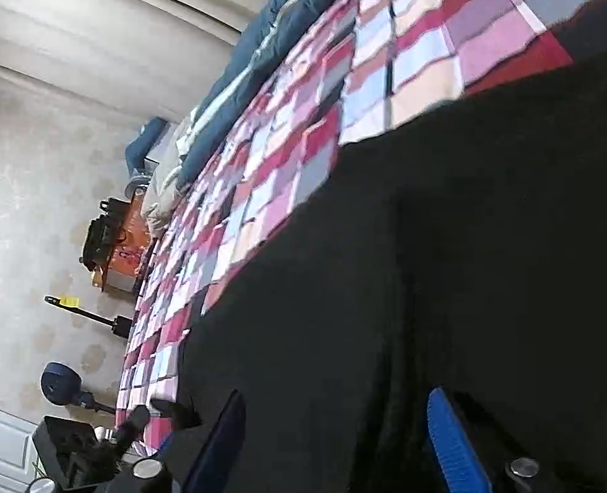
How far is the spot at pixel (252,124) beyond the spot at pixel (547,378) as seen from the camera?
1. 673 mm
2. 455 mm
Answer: 1.
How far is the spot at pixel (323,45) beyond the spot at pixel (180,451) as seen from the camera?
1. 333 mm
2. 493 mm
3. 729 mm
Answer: 2.
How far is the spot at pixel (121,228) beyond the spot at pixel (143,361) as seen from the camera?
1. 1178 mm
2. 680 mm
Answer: 1.
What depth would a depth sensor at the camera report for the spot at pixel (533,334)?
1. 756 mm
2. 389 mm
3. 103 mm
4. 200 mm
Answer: 3.
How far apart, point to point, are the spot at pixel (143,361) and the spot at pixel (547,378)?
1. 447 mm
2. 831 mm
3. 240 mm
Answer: 2.
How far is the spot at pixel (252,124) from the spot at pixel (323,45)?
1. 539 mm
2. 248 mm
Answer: 2.
